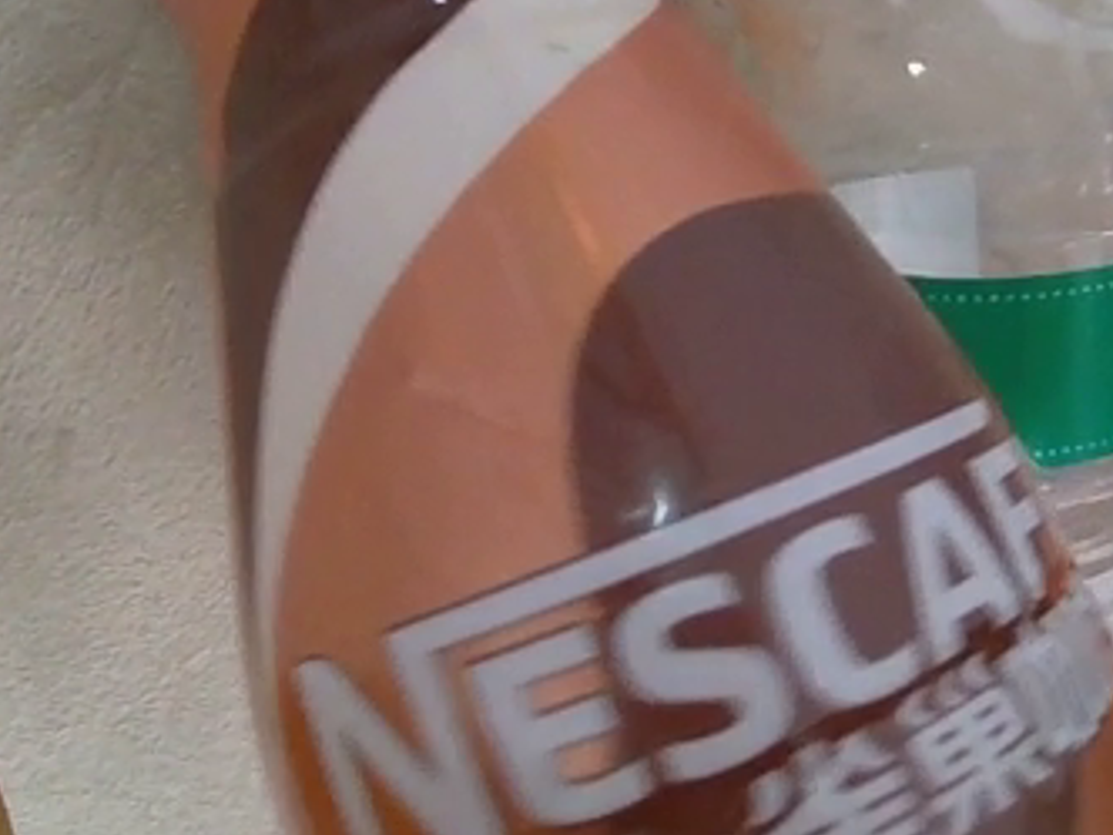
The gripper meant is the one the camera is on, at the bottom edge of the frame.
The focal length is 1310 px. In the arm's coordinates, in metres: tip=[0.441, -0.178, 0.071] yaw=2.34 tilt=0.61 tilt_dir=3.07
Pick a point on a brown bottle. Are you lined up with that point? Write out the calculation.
Brown bottle: at (715, 783)
Going straight down, the gripper lands at: (651, 807)
Gap right in the image ~ -0.009 m (as if seen from straight overhead; perspective puts the point's pixel right of the landing spot)
Gap up in the image ~ 0.013 m
Image right, in the arm's axes = (cos(yaw), sin(yaw)) = (cos(2.34), sin(2.34)) = (-0.696, 0.718)
Image up, in the arm's axes = (-sin(yaw), cos(yaw)) = (-0.718, -0.696)
Move = gap right * image right + gap up * image up = -0.009 * (-0.696, 0.718) + 0.013 * (-0.718, -0.696) = (-0.003, -0.016) m
Goal = tip + move = (0.441, -0.178) + (-0.003, -0.016) = (0.438, -0.194) m
Length of the move = sqrt((-0.003)**2 + (-0.016)**2) = 0.016 m
Lined up (within 0.02 m)? 0.016 < 0.02, so yes
